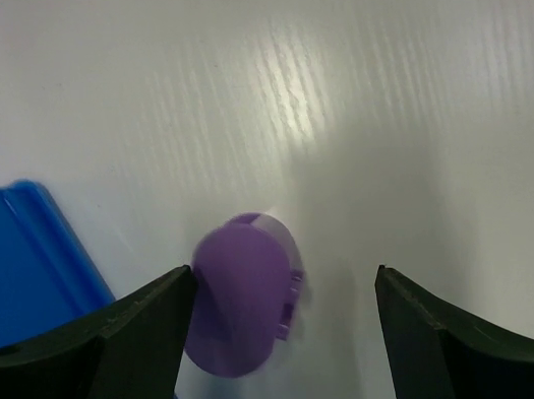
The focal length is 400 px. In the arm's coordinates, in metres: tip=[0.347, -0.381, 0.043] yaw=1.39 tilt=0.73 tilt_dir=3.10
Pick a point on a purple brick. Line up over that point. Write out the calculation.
Purple brick: at (239, 310)
Going straight down, the gripper lands at: (283, 278)
Error right in the image ≈ -0.017 m
Error up in the image ≈ -0.012 m
Image right, in the arm's axes = (cos(yaw), sin(yaw)) = (cos(1.39), sin(1.39)) = (0.180, 0.984)
Image up, in the arm's axes = (-sin(yaw), cos(yaw)) = (-0.984, 0.180)
Move = error right × image right + error up × image up = -0.017 × (0.180, 0.984) + (-0.012) × (-0.984, 0.180) = (0.009, -0.019) m
New position = tip + move = (0.347, -0.381) + (0.009, -0.019) = (0.356, -0.400) m
Length of the move = √(0.009² + (-0.019)²) = 0.021 m
Lined up already (within 0.02 m)? 0.021 ≥ 0.02, so no
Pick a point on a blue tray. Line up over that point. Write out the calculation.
Blue tray: at (23, 279)
Going straight down, the gripper lands at: (283, 278)
Error right in the image ≈ -0.104 m
Error up in the image ≈ -0.003 m
Image right, in the arm's axes = (cos(yaw), sin(yaw)) = (cos(1.39), sin(1.39)) = (0.180, 0.984)
Image up, in the arm's axes = (-sin(yaw), cos(yaw)) = (-0.984, 0.180)
Move = error right × image right + error up × image up = -0.104 × (0.180, 0.984) + (-0.003) × (-0.984, 0.180) = (-0.016, -0.103) m
New position = tip + move = (0.347, -0.381) + (-0.016, -0.103) = (0.331, -0.484) m
Length of the move = √((-0.016)² + (-0.103)²) = 0.104 m
Lined up already (within 0.02 m)? 0.104 ≥ 0.02, so no
